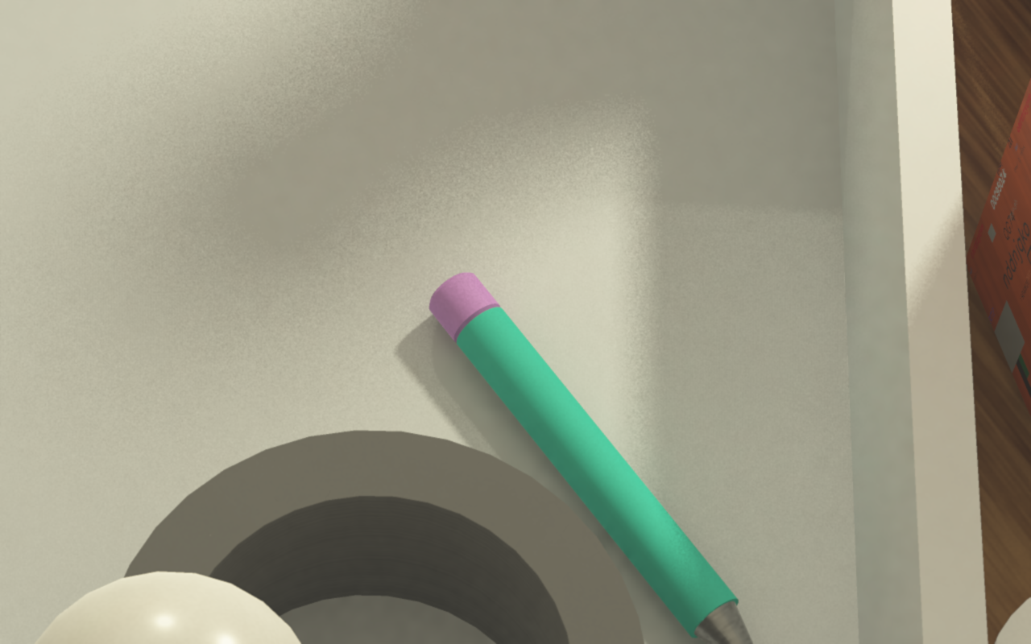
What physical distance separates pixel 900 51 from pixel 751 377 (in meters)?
0.084

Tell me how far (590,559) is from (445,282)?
9.3 centimetres

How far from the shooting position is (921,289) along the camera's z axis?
26.57 inches

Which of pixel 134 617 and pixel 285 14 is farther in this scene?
pixel 285 14

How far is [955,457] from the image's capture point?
25.90 inches

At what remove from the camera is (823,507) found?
73.1 centimetres

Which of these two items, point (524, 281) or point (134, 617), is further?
point (524, 281)

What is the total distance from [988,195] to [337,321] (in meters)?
0.142

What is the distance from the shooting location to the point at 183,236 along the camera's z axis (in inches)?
29.64

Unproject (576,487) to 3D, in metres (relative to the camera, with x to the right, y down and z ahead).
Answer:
(0.013, 0.035, 0.722)

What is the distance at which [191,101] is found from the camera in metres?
0.769

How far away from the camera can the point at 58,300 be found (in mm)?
743

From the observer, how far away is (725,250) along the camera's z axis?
760 mm

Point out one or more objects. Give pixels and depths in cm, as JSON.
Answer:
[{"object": "marker", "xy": [589, 461], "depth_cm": 71.9}]

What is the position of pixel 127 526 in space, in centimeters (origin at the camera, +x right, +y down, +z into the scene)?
(-8.1, 4.3, 71.9)

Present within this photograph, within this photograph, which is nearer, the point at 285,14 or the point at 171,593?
the point at 171,593

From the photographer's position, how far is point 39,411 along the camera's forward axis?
2.396ft

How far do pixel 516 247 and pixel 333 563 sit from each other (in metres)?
0.095
